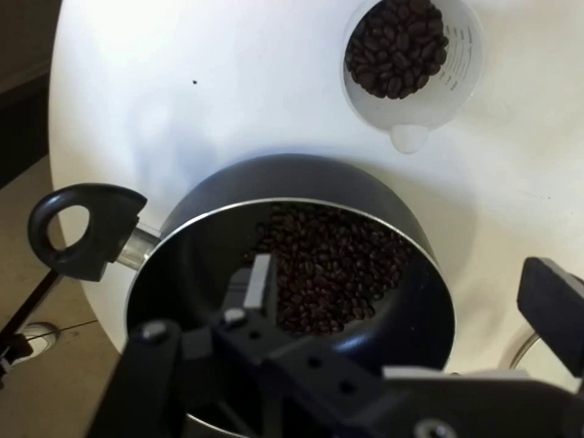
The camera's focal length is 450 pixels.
distance camera the point at (14, 52)

1069 millimeters

Please compute the straight-line distance between the point at (375, 193) and the cup at (396, 52).

97 millimeters

Is the cup at (396, 52) nearer than 700 millimeters to the camera or not? True or false?

true

